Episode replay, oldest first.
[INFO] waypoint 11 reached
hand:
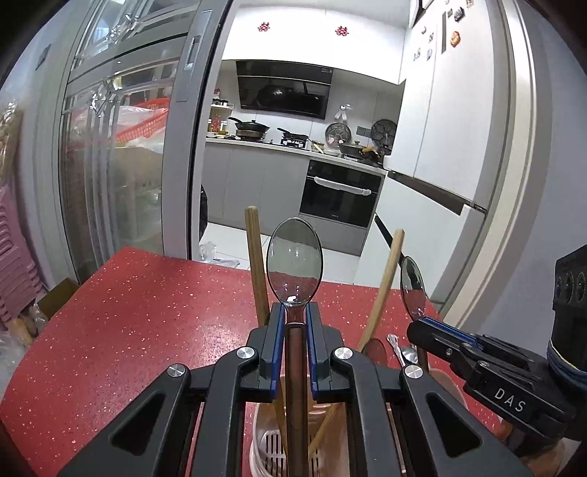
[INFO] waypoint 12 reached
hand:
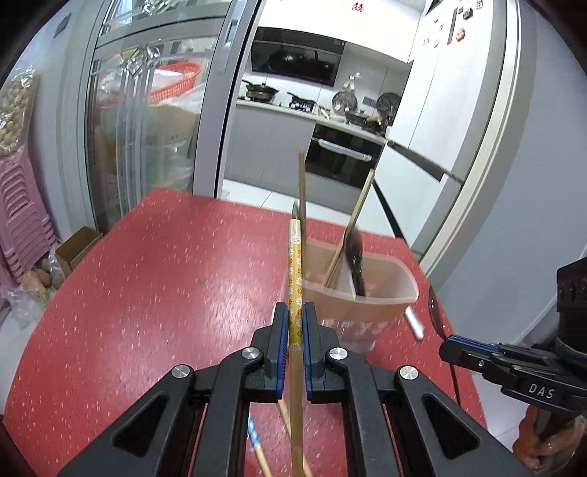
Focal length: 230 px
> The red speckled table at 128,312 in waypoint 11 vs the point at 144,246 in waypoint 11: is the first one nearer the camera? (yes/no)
yes
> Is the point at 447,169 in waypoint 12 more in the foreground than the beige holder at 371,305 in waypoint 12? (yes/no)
no
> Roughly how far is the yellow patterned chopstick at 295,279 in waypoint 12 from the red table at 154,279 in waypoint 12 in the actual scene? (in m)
The distance of the yellow patterned chopstick at 295,279 in waypoint 12 from the red table at 154,279 in waypoint 12 is about 0.294 metres.
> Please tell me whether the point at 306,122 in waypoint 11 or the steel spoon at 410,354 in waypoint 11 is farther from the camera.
Given the point at 306,122 in waypoint 11 and the steel spoon at 410,354 in waypoint 11, the farther one from the lens is the point at 306,122 in waypoint 11.
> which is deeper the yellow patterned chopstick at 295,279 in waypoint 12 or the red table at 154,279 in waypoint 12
Of the yellow patterned chopstick at 295,279 in waypoint 12 and the red table at 154,279 in waypoint 12, the one sitting further away is the red table.
